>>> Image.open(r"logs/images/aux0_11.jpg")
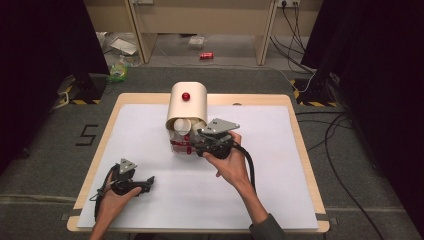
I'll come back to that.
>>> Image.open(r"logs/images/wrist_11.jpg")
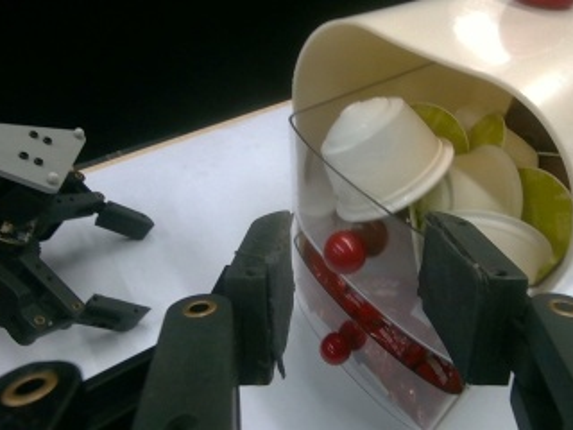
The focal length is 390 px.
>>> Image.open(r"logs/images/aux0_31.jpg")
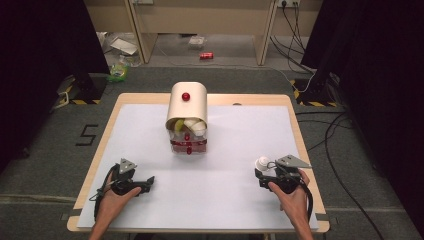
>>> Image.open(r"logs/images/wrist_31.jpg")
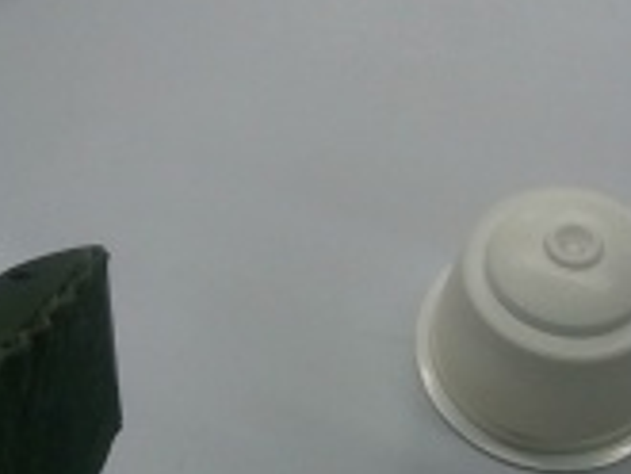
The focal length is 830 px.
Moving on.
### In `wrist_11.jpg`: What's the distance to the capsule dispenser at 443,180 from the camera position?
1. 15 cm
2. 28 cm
1

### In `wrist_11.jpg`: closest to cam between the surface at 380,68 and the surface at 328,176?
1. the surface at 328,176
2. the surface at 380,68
1

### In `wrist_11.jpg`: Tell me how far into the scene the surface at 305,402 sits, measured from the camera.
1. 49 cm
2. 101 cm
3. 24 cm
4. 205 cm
3

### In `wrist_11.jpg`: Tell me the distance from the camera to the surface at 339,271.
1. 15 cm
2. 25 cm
1

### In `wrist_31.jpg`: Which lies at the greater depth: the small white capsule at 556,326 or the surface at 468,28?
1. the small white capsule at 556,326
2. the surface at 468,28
2

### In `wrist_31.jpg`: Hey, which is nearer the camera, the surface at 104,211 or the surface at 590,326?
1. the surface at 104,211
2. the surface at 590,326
2

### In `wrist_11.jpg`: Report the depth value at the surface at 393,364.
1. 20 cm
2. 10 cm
1

